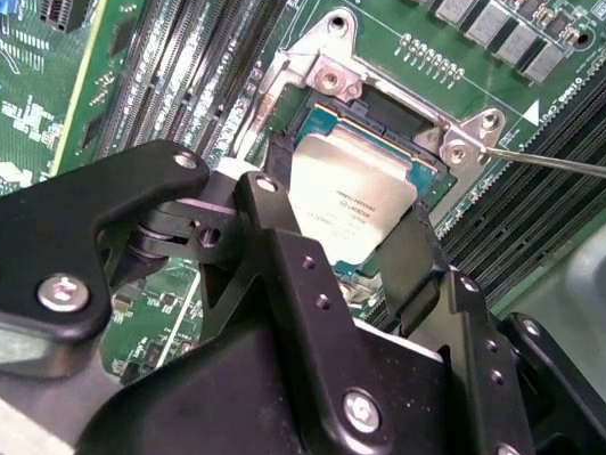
Distance of point <34, 67> from the lens?
Roughly 0.134 m.

How far is the cpu at <350, 187> from where the picture was taken?
Roughly 0.144 m.

Give me the range from the camera to point <450, 169>.
Roughly 0.146 m.

Depth to point <508, 305>, please.
Roughly 0.183 m.

